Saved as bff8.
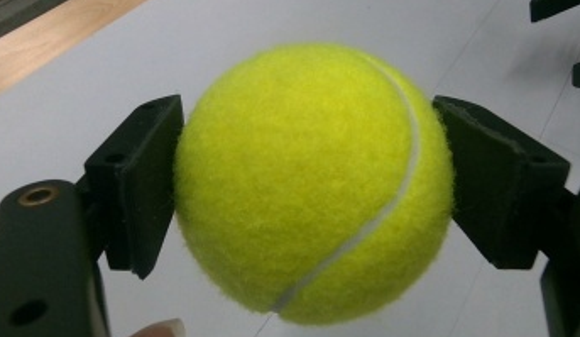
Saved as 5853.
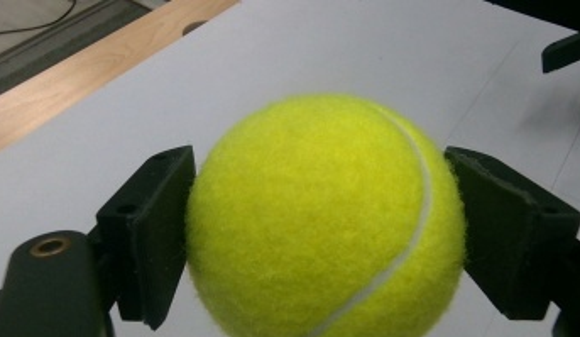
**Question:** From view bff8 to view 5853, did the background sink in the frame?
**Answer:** yes

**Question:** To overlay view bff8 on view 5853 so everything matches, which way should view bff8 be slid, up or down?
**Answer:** down

